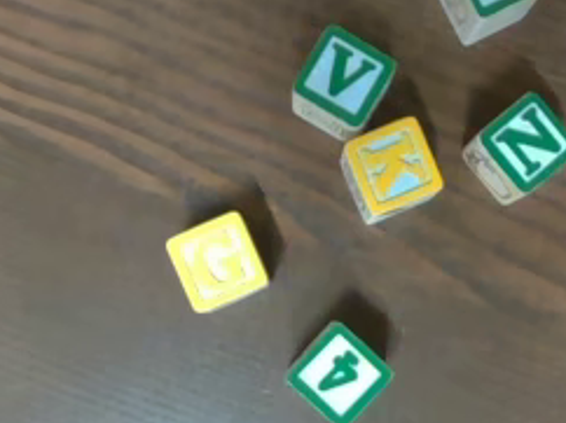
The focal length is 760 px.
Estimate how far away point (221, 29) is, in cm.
31.5
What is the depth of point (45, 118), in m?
0.31
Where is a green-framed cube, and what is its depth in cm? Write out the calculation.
Pixel: (337, 377)
Edge pixels: (310, 348), (370, 403)
Size in pixels = sqrt((370 - 310)^2 + (403 - 348)^2) = 81 px
Real size ≈ 3.1 cm
Distance from the camera = focal length * real size / size in pixels = 760 * 3.1 / 81 = 29.1 cm
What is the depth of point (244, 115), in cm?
31.5
